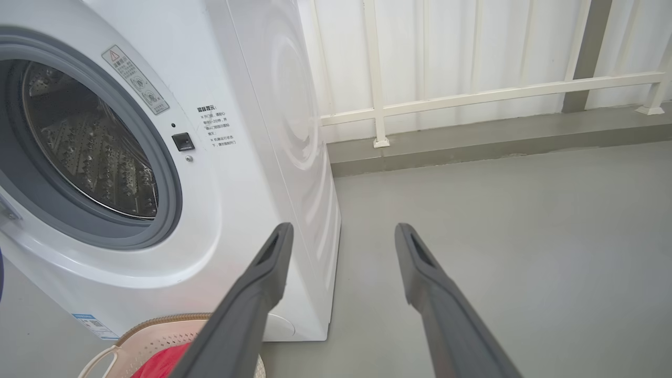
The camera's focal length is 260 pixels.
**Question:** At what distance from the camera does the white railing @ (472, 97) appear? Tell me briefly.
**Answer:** 42.0 inches, roughly.

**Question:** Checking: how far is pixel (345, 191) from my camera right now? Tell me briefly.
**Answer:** Around 40.9 inches.

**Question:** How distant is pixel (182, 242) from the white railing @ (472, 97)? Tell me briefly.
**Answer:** Around 45.1 inches, point to point.

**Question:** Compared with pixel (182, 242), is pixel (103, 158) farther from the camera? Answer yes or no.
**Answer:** Yes

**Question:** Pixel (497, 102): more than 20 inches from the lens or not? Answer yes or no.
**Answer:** Yes

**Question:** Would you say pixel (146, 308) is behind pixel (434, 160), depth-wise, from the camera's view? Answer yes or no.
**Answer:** No

